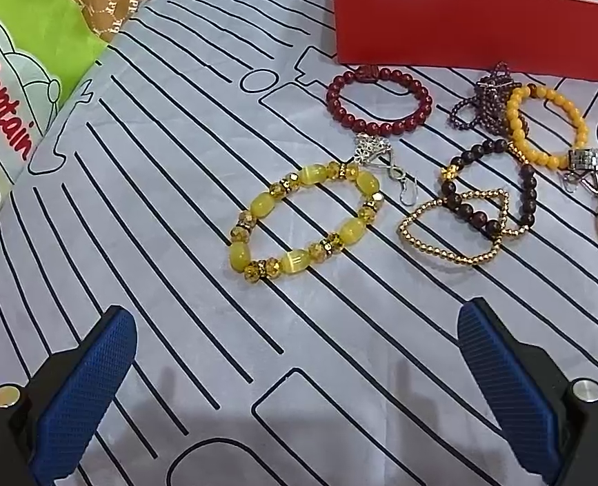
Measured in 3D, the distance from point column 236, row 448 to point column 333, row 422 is 42 mm.
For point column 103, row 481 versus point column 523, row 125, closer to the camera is point column 103, row 481.
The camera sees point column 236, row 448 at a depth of 164 mm.
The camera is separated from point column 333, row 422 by 166 mm.
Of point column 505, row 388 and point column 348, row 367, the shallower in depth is point column 505, row 388.
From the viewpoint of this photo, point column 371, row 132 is 237 mm away.
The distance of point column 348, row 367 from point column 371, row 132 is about 134 mm.
